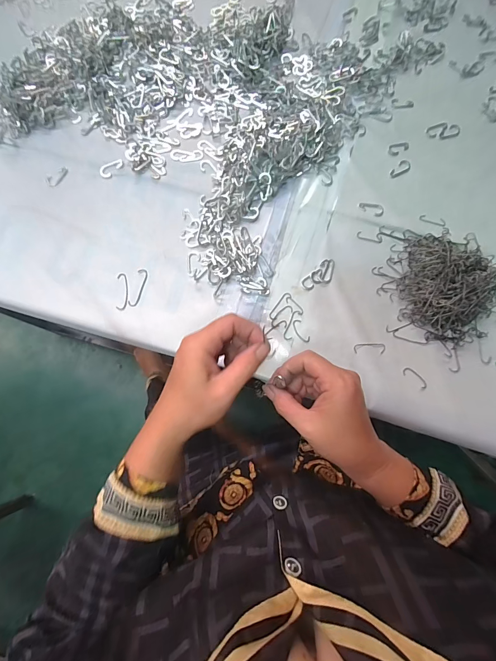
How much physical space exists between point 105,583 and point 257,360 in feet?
0.699

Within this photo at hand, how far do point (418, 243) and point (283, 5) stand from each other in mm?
493

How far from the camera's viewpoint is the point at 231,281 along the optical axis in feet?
1.430

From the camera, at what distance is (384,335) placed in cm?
42.4

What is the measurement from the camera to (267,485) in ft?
1.062

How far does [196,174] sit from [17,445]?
1246 millimetres

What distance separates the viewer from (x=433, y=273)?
42.6cm

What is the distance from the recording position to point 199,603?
224mm

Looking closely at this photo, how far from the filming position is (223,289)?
435mm

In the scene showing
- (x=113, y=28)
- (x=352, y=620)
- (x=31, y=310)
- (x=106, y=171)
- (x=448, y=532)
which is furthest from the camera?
(x=113, y=28)

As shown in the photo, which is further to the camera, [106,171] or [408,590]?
[106,171]

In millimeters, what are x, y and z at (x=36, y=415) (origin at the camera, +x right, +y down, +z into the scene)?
(-804, 321, 1210)

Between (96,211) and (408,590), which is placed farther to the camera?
(96,211)

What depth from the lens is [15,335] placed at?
1242 millimetres

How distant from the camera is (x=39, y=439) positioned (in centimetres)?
119.6

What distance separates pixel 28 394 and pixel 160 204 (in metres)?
1.118

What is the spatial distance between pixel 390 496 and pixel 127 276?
1.303 feet

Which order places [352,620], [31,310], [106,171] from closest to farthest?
[352,620] < [31,310] < [106,171]

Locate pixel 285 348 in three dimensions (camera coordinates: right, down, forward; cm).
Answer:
(4.9, 2.4, 41.8)

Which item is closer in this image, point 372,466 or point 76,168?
point 372,466

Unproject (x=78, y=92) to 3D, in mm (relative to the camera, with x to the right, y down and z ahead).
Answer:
(-266, -374, 501)

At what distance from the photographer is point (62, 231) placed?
0.459 metres

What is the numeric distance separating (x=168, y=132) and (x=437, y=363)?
516 millimetres
